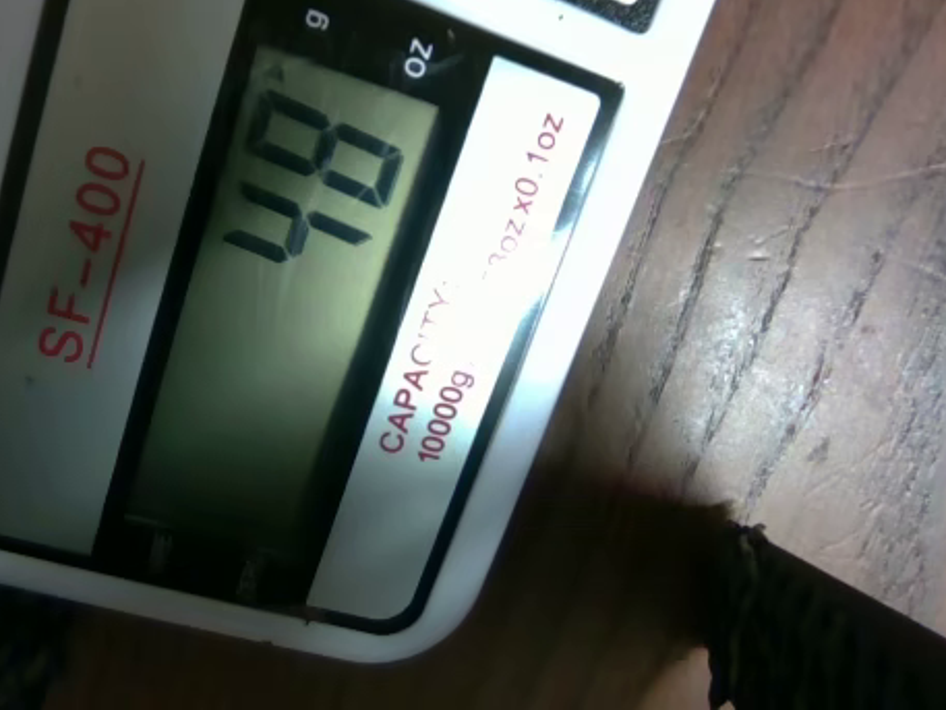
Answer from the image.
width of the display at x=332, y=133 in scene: 0.019 m
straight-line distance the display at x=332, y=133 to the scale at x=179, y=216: 0.018 m
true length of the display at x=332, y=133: 0.053 m
